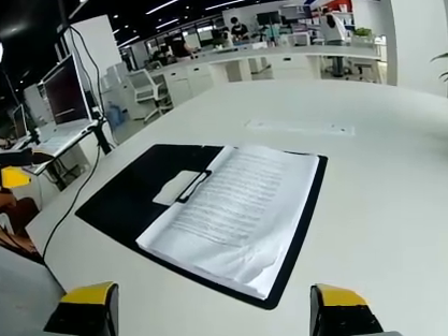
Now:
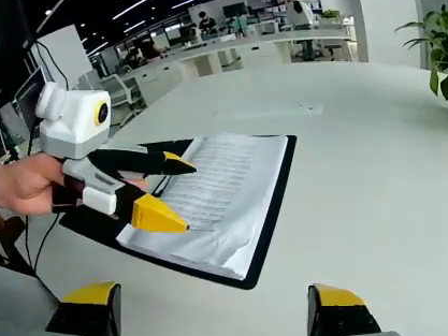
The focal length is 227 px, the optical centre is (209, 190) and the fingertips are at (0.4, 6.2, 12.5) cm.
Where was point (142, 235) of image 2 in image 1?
[164, 241]
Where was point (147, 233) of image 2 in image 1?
[170, 239]
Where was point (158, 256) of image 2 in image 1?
[180, 264]
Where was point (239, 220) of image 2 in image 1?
[267, 238]
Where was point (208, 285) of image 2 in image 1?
[230, 301]
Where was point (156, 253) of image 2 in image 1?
[178, 262]
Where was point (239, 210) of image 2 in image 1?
[267, 228]
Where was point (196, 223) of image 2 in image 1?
[222, 236]
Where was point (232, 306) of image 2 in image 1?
[253, 325]
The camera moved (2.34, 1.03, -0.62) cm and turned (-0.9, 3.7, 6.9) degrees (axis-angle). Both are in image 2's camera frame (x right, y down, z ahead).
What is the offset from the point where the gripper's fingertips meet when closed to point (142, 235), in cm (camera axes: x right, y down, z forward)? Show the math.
Same point in image 1: (164, 241)
Lens distortion: too large to triangulate
Depth by eye: about 32.8 cm
Right of the camera: about -10.2 cm
Down from the camera: about 6.8 cm
Offset = (right, down, depth) - fingertips = (-10.2, 6.8, 32.8) - (0.4, 6.2, 12.5) = (-10.6, 0.6, 20.3) cm
Between the fingers? no
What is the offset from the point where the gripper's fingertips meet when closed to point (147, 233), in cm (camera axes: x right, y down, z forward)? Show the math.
Same point in image 1: (170, 239)
Lens distortion: too large to triangulate
Depth by eye: about 32.7 cm
Right of the camera: about -9.3 cm
Down from the camera: about 6.4 cm
Offset = (right, down, depth) - fingertips = (-9.3, 6.4, 32.7) - (0.4, 6.2, 12.5) = (-9.7, 0.2, 20.2) cm
Between the fingers? no
